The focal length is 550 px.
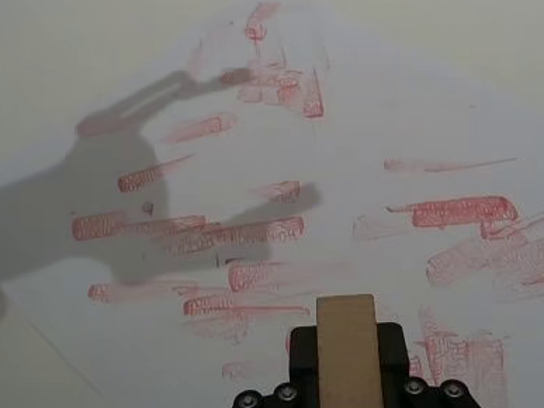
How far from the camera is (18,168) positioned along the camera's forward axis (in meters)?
0.261

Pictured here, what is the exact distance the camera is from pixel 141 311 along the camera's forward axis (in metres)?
0.214

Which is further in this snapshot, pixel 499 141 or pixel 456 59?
pixel 456 59

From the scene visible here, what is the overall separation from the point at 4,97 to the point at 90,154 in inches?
2.52

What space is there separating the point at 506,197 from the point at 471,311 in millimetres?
51

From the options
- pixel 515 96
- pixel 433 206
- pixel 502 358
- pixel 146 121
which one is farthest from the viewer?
pixel 146 121

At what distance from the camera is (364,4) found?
11.06 inches

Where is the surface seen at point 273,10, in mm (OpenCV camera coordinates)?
(1, -100, 287)

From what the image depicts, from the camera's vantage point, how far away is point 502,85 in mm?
241

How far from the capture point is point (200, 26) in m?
0.289

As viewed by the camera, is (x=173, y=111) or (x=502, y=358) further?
(x=173, y=111)

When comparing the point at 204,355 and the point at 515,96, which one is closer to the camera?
the point at 204,355

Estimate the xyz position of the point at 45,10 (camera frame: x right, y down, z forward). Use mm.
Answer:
(-122, -105, 314)

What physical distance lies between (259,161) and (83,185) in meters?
0.077

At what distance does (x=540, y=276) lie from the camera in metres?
0.193

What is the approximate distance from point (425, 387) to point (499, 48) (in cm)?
17.9

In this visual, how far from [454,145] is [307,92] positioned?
0.236ft

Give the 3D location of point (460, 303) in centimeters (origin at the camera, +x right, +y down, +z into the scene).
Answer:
(6.8, 3.6, 19.3)

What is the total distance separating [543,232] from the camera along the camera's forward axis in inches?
7.93

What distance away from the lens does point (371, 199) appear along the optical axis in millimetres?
221

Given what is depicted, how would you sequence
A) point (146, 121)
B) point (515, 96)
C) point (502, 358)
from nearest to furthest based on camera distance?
point (502, 358)
point (515, 96)
point (146, 121)

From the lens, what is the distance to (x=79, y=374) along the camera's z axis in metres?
0.205

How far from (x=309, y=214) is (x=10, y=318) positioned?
121 mm
